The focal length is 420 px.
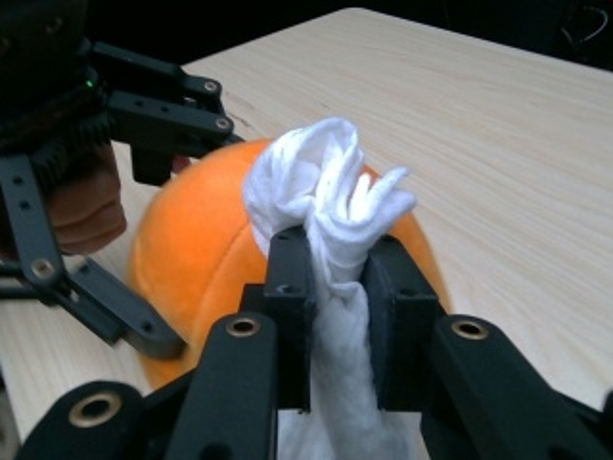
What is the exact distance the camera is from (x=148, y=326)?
0.129 metres

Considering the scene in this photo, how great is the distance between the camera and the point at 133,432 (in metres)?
0.050

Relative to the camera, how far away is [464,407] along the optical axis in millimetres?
55

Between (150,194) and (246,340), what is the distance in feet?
1.048

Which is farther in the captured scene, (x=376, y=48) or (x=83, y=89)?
(x=376, y=48)

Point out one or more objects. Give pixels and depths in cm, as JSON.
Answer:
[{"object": "bunched white wipe", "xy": [326, 206], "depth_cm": 9.4}]

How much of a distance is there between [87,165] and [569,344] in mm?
261

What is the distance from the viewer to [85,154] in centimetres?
17.6

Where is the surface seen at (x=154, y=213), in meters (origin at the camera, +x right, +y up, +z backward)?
(-0.049, 0.005, -0.131)

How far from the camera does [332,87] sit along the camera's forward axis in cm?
47.1

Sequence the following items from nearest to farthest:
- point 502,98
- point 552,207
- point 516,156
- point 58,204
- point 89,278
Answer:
1. point 89,278
2. point 58,204
3. point 552,207
4. point 516,156
5. point 502,98

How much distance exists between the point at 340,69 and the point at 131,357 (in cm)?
40.2

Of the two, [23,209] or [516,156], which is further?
[516,156]

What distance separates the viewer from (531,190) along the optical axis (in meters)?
0.324

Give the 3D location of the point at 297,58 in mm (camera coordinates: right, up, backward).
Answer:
(-12, 223, -540)

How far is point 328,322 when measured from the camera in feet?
0.287

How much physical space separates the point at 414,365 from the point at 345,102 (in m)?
0.403

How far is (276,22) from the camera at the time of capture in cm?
72.2
